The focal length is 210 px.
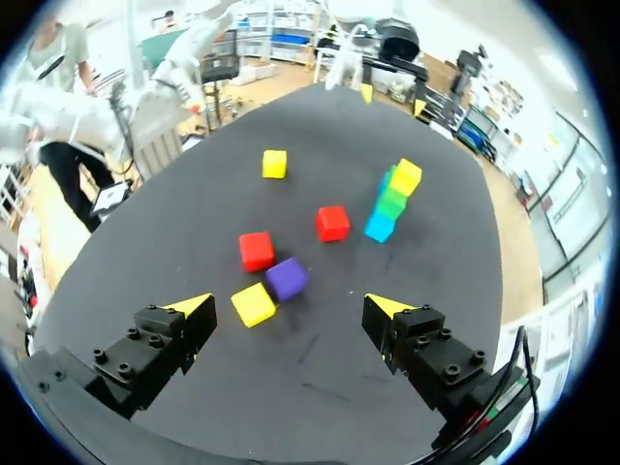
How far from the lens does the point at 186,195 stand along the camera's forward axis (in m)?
0.270

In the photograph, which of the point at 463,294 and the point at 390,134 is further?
the point at 390,134

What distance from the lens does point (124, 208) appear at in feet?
0.802

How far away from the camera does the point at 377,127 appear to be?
450mm

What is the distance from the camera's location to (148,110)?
0.386 meters

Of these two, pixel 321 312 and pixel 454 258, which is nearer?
pixel 321 312

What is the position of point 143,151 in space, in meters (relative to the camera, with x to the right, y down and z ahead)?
(-0.457, -0.222, 0.454)

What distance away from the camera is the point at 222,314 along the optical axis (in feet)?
0.621

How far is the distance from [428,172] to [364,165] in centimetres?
16.8

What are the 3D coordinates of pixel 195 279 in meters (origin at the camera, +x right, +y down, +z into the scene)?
(-0.116, 0.060, 0.206)

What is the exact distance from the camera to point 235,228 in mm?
249

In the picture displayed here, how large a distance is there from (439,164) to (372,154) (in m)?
0.209

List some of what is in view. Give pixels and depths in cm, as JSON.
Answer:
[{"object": "yellow cube", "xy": [253, 304], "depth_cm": 17.1}, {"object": "purple cube", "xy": [287, 277], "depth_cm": 19.0}]

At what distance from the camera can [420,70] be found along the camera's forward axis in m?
0.252

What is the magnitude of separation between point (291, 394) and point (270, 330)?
0.073 m

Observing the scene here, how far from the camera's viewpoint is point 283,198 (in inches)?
11.17

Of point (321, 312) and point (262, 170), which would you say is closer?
point (321, 312)

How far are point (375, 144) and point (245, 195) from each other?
0.299 m
